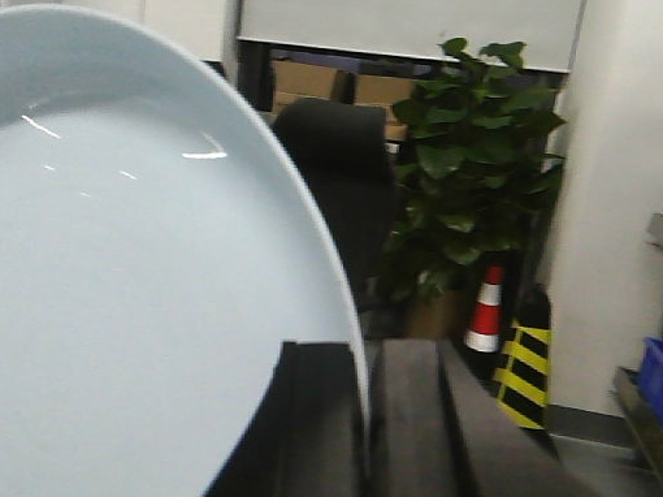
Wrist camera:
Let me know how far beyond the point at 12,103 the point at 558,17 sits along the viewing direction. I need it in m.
~2.49 m.
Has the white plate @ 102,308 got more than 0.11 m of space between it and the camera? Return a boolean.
True
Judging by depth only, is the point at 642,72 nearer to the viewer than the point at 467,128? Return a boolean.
True
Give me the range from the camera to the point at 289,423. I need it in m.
~0.09 m.
